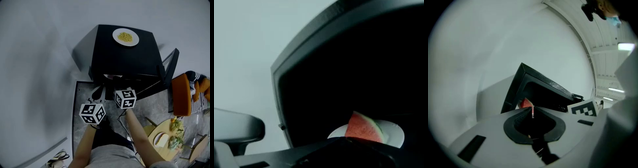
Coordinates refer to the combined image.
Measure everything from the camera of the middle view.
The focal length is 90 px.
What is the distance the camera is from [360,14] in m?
0.044

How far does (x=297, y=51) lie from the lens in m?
0.094

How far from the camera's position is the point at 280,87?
0.138 metres

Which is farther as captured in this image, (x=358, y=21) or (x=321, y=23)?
(x=321, y=23)

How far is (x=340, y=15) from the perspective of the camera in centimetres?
5.4

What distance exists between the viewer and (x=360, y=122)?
0.136m

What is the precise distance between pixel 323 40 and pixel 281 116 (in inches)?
5.22

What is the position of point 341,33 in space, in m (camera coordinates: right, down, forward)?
(0.014, -0.036, 0.055)

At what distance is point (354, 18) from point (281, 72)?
0.376ft

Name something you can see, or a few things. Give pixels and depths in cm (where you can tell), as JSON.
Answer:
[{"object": "white plate", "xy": [393, 134]}, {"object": "watermelon slice", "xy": [362, 127], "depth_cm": 12.8}]

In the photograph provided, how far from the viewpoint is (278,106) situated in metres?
0.145

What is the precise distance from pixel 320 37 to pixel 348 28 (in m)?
0.024

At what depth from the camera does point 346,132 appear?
0.141 meters

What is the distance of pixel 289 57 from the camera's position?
108 mm

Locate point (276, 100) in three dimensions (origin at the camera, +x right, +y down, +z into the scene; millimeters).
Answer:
(-74, 27, 150)

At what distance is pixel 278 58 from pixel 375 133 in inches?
7.88
